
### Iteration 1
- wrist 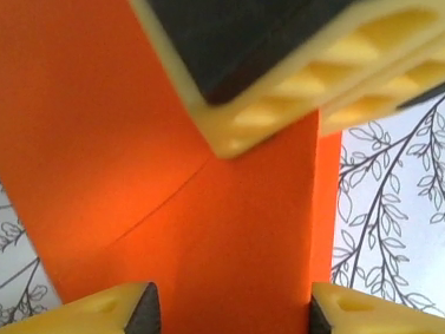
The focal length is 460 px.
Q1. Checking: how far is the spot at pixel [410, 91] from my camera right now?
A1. Approximately 7.7 centimeters.

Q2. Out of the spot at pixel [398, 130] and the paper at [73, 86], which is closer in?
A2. The paper at [73, 86].

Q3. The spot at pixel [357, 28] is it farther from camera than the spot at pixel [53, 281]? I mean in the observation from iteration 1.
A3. No.

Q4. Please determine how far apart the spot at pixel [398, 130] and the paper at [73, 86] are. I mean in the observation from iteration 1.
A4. Approximately 9.9 centimeters.


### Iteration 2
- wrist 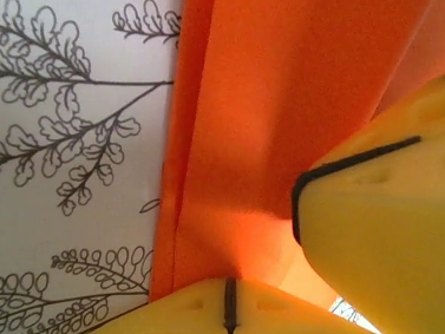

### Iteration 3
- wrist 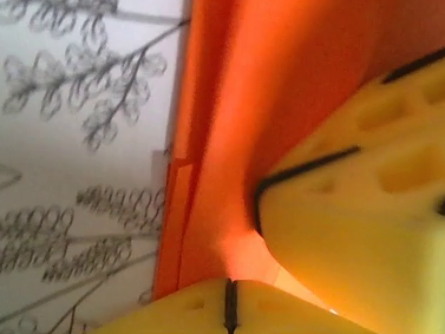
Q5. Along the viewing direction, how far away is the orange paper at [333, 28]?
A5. Approximately 9.1 centimeters.


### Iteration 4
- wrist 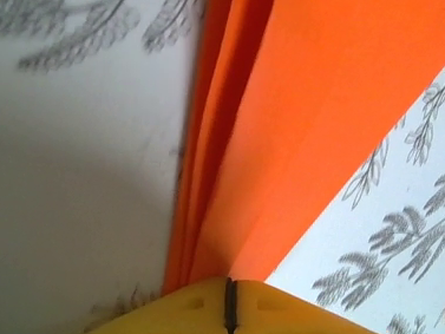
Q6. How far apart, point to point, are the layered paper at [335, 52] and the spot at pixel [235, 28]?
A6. Approximately 2.7 centimeters.

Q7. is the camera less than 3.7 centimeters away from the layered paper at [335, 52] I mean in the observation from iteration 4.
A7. No.

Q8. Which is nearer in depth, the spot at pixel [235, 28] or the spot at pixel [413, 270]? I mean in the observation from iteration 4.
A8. The spot at pixel [235, 28].

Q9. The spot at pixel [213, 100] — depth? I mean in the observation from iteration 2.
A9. Approximately 8.0 centimeters.

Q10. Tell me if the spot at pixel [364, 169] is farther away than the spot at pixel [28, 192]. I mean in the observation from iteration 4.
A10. Yes.

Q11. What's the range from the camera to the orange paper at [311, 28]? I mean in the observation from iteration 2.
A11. Approximately 8.7 centimeters.

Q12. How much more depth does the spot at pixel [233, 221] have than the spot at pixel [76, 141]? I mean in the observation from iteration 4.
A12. Approximately 2.2 centimeters.

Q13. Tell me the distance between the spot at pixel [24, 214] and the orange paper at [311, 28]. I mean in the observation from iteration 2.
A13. Approximately 6.0 centimeters.

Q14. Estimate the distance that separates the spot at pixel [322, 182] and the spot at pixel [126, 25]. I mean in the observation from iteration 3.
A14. Approximately 4.2 centimeters.

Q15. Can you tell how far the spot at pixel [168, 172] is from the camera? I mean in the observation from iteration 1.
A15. Approximately 11.3 centimeters.

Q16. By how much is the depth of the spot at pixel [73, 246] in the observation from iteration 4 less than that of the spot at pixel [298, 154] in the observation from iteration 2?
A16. 2.2 centimeters.

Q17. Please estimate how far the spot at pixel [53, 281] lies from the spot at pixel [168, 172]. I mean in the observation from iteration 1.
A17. Approximately 4.0 centimeters.

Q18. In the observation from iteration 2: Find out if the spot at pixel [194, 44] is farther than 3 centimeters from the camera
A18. Yes.

